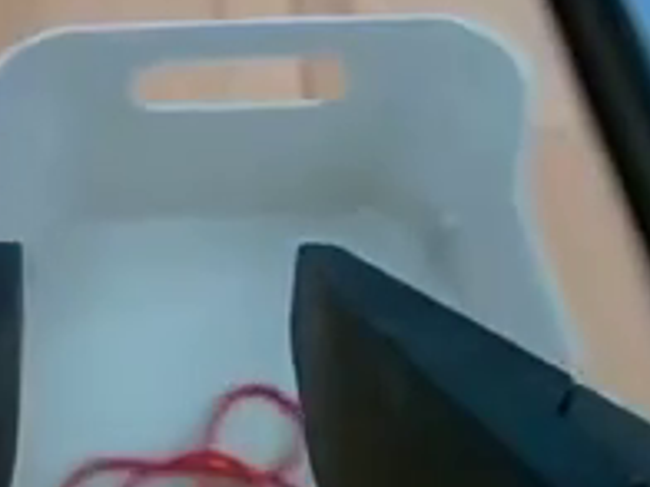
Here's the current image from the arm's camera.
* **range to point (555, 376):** 8.8cm
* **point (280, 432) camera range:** 30.5cm
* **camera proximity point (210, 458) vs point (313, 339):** point (313, 339)
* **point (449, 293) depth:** 33.3cm
